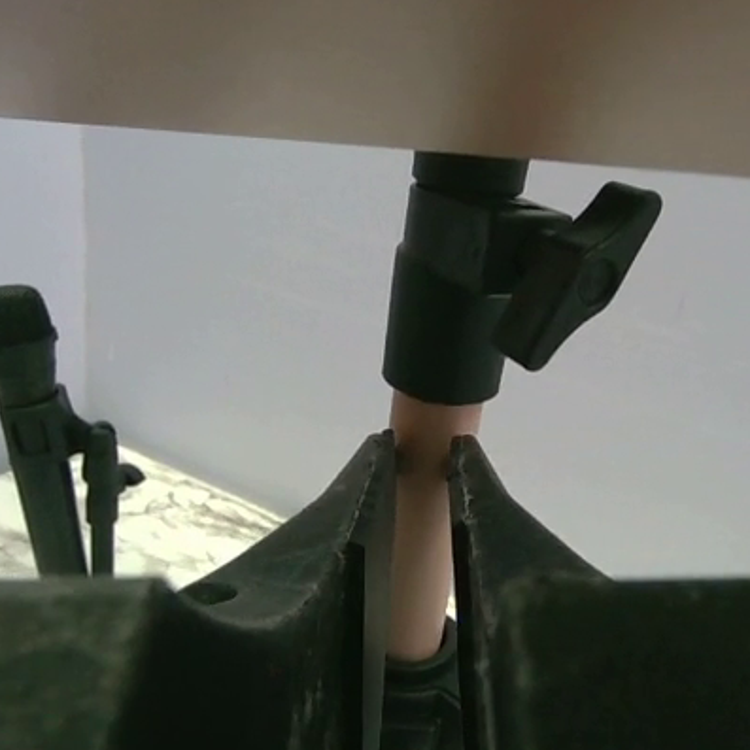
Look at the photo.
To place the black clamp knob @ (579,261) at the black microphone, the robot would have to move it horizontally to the left in the image.
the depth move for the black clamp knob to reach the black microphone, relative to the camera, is farther
